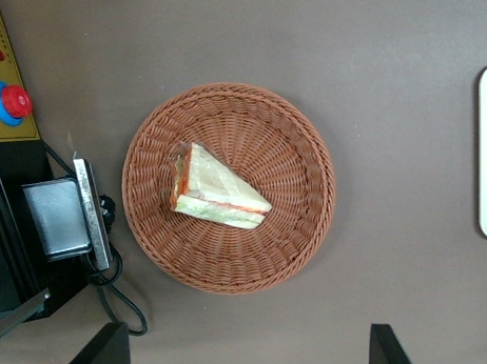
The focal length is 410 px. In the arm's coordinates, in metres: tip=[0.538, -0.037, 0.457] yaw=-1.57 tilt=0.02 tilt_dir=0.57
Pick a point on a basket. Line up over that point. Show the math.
Basket: at (296, 245)
Where the gripper would land: (277, 190)
Gap right in the picture ≈ 0.028 m
Gap up in the picture ≈ -0.078 m
Picture right, in the arm's axes = (cos(yaw), sin(yaw)) = (cos(-1.57), sin(-1.57)) = (0.001, -1.000)
Picture up, in the arm's axes = (-sin(yaw), cos(yaw)) = (1.000, 0.001)
Move = gap right * picture right + gap up * picture up = 0.028 * (0.001, -1.000) + (-0.078) * (1.000, 0.001) = (-0.078, -0.028) m
Target = tip + move = (0.538, -0.037) + (-0.078, -0.028) = (0.460, -0.065) m
Distance to move = sqrt((-0.078)^2 + (-0.028)^2) = 0.083 m
Lined up before the move (within 0.02 m)? 0.083 >= 0.02, so no
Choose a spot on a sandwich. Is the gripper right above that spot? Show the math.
Sandwich: at (216, 189)
Where the gripper would land: (277, 190)
Gap right in the picture ≈ -0.072 m
Gap up in the picture ≈ 0.013 m
Picture right, in the arm's axes = (cos(yaw), sin(yaw)) = (cos(-1.57), sin(-1.57)) = (0.001, -1.000)
Picture up, in the arm's axes = (-sin(yaw), cos(yaw)) = (1.000, 0.001)
Move = gap right * picture right + gap up * picture up = -0.072 * (0.001, -1.000) + 0.013 * (1.000, 0.001) = (0.013, 0.072) m
Target = tip + move = (0.538, -0.037) + (0.013, 0.072) = (0.551, 0.035) m
Distance to move = sqrt(0.013^2 + 0.072^2) = 0.073 m
Lined up (within 0.02 m)? 0.073 >= 0.02, so no
